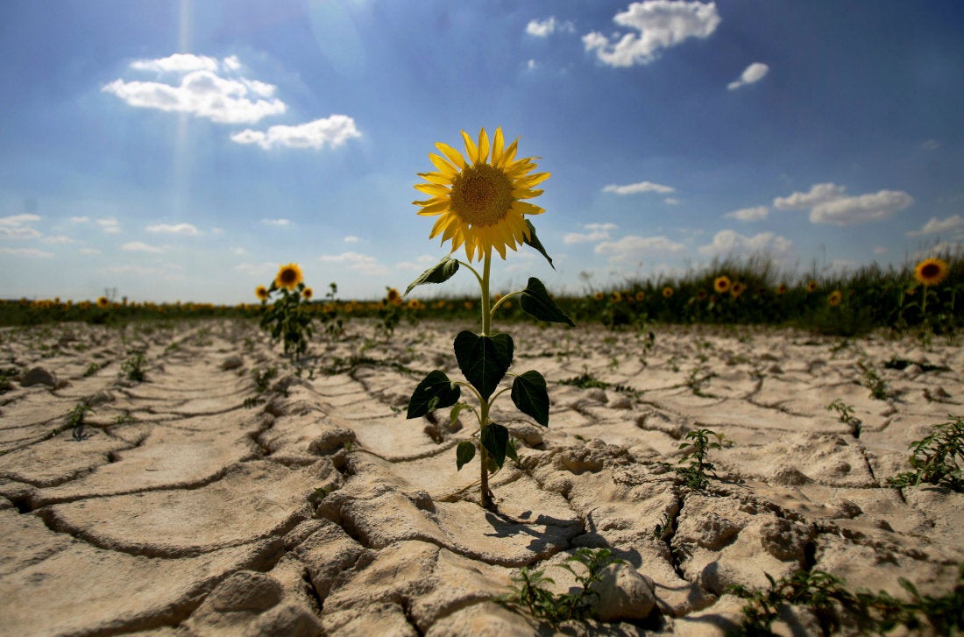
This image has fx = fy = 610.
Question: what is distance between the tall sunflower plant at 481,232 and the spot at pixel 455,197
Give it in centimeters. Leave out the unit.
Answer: 5.6

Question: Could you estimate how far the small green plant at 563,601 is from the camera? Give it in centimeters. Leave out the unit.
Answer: 57.7

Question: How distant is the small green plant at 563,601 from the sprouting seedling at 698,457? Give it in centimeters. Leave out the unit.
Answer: 38.2

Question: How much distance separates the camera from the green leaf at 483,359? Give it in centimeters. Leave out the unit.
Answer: 70.9

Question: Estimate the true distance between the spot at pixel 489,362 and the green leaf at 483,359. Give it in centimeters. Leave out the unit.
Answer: 0.8

